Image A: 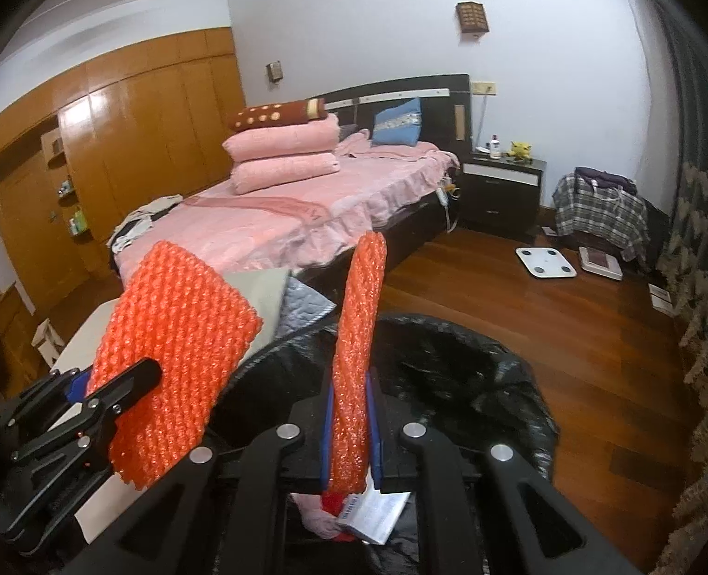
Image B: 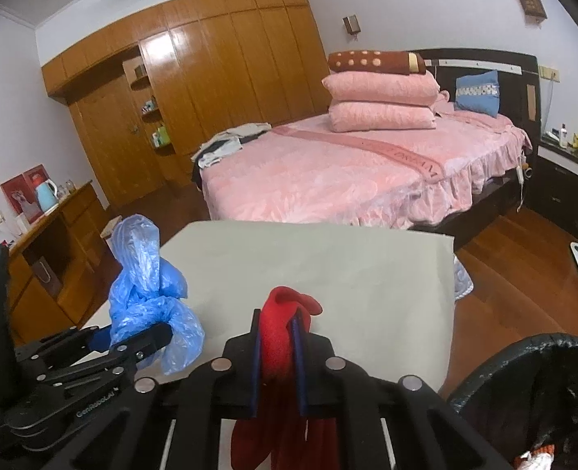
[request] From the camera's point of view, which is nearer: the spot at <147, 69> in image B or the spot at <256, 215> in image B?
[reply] the spot at <256, 215> in image B
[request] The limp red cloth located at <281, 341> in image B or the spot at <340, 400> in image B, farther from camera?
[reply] the limp red cloth located at <281, 341> in image B
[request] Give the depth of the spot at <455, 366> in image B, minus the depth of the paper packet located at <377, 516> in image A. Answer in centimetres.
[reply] 35cm
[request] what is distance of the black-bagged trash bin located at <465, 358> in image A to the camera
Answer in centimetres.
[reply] approximately 29cm
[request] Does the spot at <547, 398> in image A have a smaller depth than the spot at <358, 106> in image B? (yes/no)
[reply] yes
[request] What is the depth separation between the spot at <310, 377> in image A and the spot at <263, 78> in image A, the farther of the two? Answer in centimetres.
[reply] approximately 226cm
